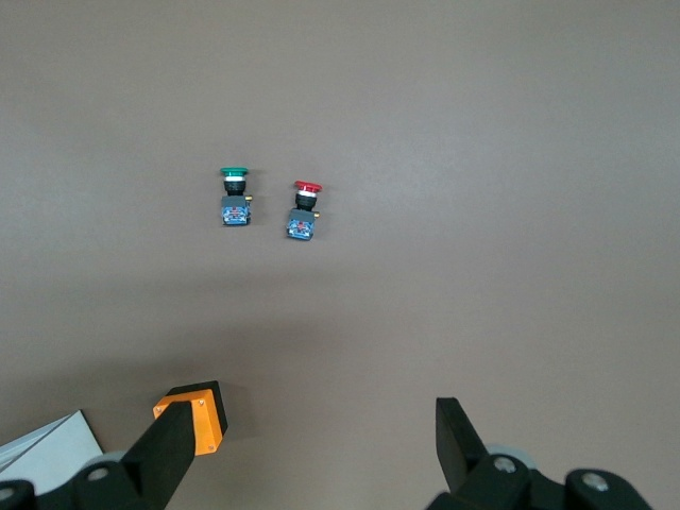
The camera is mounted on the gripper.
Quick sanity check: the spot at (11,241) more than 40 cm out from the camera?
Yes.
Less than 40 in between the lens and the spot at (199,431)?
Yes.
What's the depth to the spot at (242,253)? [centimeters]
59.0 cm.
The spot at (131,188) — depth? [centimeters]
57.7 cm.
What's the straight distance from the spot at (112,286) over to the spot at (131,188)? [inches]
5.7 in.
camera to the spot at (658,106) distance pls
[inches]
22.6 in.
